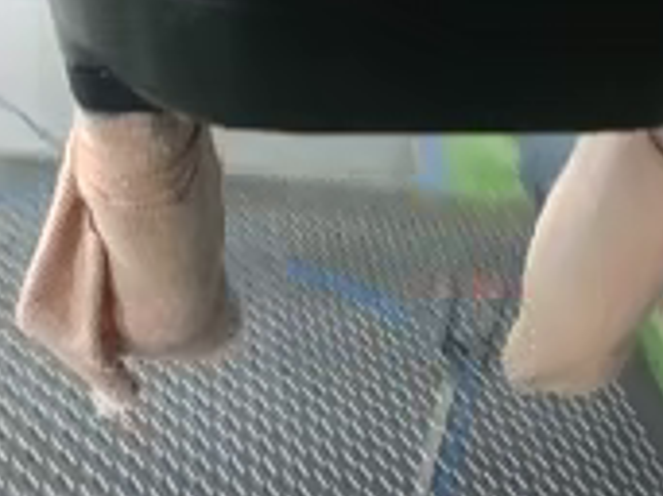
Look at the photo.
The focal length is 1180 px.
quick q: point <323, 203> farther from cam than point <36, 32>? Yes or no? no
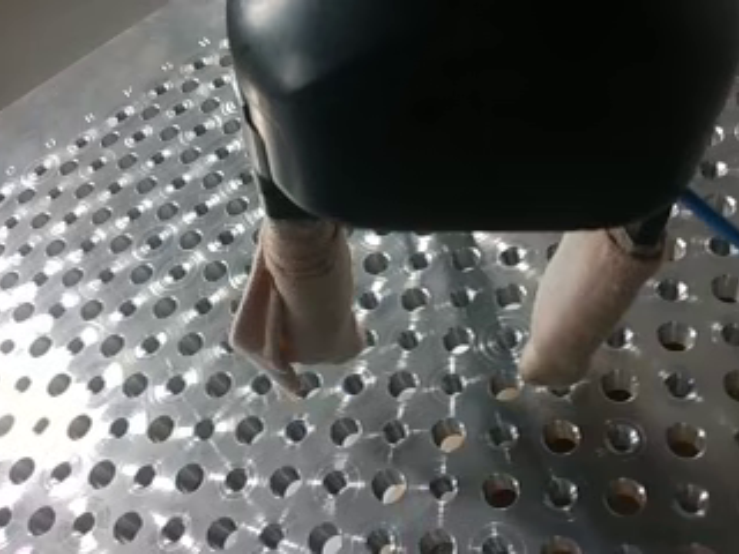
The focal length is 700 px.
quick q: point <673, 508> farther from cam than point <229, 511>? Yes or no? no
